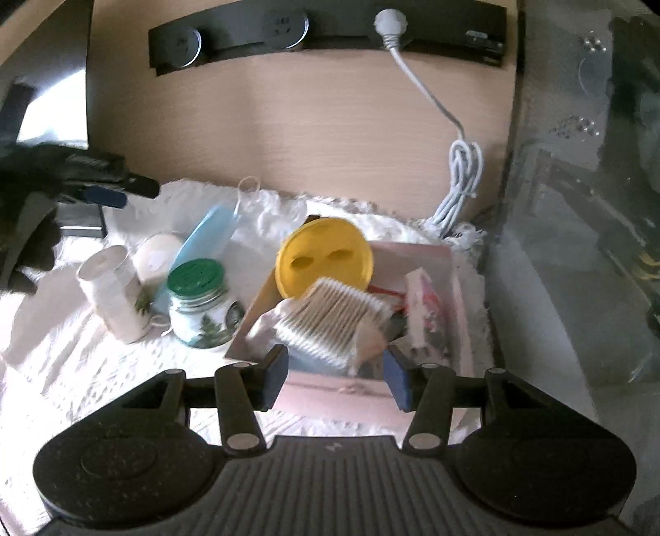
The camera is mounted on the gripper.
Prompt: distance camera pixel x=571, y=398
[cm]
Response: About 15 centimetres.

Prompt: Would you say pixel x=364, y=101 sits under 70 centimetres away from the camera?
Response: Yes

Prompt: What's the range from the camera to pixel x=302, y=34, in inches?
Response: About 11 inches from the camera.

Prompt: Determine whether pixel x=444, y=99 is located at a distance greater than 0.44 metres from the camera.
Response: No

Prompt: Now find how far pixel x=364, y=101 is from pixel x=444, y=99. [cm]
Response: 10 centimetres or so.

